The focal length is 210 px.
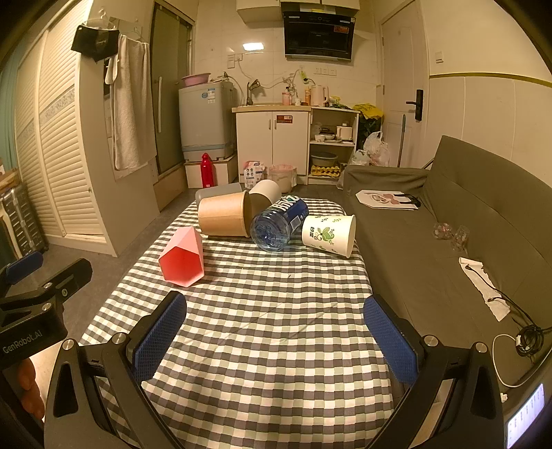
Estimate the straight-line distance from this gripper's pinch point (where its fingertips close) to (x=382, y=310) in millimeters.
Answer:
65

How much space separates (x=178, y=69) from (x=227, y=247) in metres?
2.271

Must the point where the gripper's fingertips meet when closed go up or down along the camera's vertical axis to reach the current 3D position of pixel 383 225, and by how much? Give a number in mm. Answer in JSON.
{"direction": "up", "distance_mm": 67}

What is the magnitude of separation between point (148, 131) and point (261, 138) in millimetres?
1065

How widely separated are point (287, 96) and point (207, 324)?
214.0cm

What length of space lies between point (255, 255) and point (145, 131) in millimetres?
1483

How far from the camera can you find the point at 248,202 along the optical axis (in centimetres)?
38.5

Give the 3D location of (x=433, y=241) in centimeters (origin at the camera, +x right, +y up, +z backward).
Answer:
(66.7, -3.8, -72.5)

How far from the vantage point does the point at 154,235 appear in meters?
1.348

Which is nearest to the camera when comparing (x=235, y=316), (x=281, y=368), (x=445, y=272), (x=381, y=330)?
(x=381, y=330)

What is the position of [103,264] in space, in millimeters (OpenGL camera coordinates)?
(-1130, -208, -1046)

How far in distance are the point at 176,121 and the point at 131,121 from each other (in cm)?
84.5

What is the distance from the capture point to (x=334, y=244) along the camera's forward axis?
325 mm

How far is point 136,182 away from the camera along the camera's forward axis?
50.31 inches

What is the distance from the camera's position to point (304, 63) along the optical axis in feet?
5.856

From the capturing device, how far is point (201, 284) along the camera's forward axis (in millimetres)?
296

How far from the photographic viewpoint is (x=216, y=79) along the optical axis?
6.218ft

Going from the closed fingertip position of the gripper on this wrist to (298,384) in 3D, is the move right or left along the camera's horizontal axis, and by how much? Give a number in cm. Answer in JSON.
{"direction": "right", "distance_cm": 2.1}

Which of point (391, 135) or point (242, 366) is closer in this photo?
point (242, 366)

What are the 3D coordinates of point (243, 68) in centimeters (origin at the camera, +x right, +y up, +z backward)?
(-36.7, 184.7, -185.6)

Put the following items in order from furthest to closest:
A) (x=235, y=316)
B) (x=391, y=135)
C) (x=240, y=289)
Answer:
(x=391, y=135) → (x=240, y=289) → (x=235, y=316)

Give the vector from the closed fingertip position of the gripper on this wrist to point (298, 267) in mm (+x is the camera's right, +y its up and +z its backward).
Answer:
(33, -18, -196)

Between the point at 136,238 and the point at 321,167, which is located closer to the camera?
the point at 136,238

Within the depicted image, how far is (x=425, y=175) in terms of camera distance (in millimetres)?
1035

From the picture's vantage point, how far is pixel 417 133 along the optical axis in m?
1.226

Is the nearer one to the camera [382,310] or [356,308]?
[382,310]

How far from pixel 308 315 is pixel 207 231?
237 millimetres
